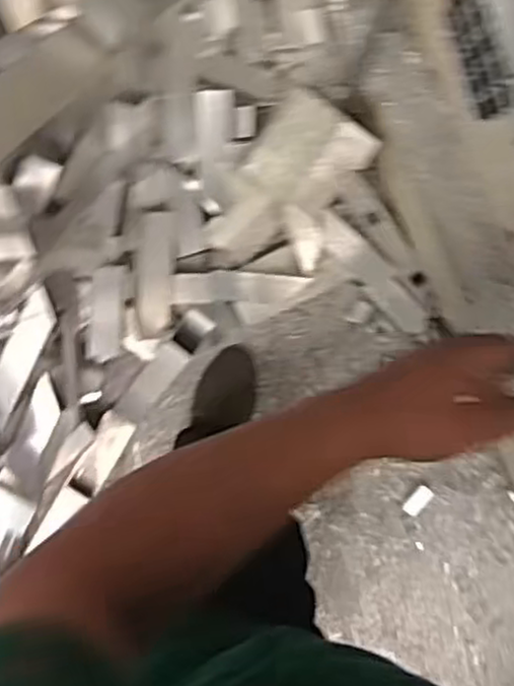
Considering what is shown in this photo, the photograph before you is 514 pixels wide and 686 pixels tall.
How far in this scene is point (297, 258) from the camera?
1238 mm

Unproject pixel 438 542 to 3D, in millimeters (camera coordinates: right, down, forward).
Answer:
(308, 343, 1392)

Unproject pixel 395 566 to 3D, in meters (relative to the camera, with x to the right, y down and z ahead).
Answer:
(0.235, 0.387, 1.390)

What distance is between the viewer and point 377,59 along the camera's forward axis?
1090 millimetres

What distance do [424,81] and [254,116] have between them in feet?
0.843

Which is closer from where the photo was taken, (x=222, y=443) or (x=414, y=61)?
(x=222, y=443)

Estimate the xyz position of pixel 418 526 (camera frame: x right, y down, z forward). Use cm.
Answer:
(27.1, 31.2, 137.6)

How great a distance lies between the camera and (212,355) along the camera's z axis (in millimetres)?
1307

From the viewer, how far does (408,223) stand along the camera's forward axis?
1.215 metres

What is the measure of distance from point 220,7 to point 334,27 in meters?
0.175

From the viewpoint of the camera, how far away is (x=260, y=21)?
1.099 metres

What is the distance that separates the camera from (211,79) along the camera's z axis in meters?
1.131

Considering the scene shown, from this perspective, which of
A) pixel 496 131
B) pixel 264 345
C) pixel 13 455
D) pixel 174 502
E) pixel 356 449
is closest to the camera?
pixel 174 502

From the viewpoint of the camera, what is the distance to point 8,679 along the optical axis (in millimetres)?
290

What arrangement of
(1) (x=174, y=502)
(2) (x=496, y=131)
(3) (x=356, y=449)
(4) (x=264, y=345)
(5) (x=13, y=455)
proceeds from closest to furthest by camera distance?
(1) (x=174, y=502) < (3) (x=356, y=449) < (2) (x=496, y=131) < (5) (x=13, y=455) < (4) (x=264, y=345)

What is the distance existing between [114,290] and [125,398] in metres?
0.218

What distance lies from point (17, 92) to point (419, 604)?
1.093m

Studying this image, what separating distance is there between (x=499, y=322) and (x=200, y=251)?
1.544ft

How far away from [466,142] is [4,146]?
650 millimetres

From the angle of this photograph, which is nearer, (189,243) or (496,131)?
(496,131)

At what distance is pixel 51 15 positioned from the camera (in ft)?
3.030

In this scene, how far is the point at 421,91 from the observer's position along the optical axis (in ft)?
3.555

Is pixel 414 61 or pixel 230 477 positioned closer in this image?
pixel 230 477
